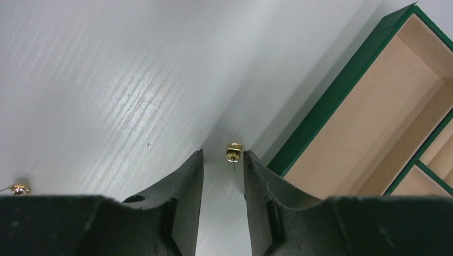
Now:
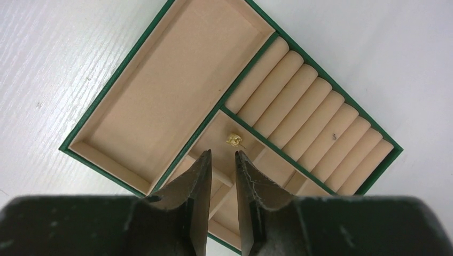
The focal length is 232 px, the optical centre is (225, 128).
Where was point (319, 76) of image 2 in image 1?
out of view
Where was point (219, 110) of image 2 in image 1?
[415, 165]
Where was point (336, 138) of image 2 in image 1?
out of view
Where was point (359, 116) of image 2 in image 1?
out of view
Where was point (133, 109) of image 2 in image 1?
[309, 163]
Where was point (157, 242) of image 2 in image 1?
on the gripper
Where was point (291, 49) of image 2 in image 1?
out of view
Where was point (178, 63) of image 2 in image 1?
[357, 114]
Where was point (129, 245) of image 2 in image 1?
on the gripper
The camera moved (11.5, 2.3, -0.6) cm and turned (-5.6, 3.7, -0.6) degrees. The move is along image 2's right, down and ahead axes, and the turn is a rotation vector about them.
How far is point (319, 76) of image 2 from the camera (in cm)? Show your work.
Same point in image 1: out of view, so can't triangulate
Estimated depth ≈ 17.3 cm
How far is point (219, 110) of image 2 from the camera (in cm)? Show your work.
Same point in image 1: (415, 165)
Lens distortion: small
With the camera's turn undone = (415, 165) rotated by (5.6, -3.7, 0.6) degrees = (389, 143)
Shift in x = 389 − 219 = 170 px
Pixels from centre = 389 − 225 = 164 px
Depth = (focal length × move right − pixels from centre × move ahead) / shift = (232 × 11.5 − 164 × (-0.6)) / 170 = (2668 − (-98.4)) / 170 = 2766.4 / 170 = 16.3 cm
